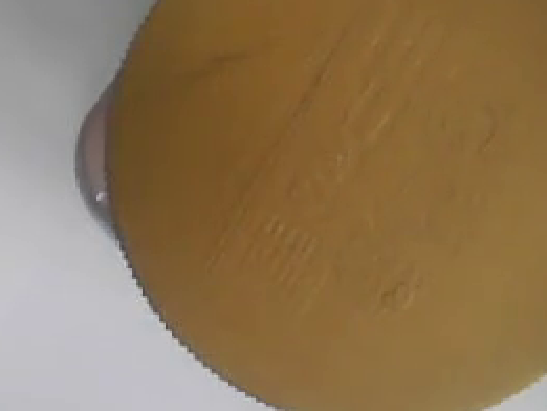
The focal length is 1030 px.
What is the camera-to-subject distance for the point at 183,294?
188mm

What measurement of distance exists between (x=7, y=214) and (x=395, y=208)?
198mm

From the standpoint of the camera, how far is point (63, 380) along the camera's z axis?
35.5 centimetres

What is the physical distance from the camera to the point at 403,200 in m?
0.186

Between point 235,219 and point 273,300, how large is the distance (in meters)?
0.016

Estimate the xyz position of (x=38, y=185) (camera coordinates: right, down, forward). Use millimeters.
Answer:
(-80, -6, 348)

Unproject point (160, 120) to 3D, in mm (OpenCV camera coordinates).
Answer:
(-20, -15, 184)

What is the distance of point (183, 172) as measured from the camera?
18.5 centimetres

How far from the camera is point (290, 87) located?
0.601 feet

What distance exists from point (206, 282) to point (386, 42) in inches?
2.07

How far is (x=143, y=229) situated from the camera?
186mm

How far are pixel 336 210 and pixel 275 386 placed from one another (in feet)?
0.107

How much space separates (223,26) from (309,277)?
0.047 m

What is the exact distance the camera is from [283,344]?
18.8 cm

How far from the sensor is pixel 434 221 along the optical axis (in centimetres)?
18.6

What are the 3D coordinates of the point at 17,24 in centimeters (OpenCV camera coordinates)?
(-8.7, -6.1, 34.3)

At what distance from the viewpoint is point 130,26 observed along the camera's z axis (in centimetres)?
34.3

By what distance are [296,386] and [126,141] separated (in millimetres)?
52
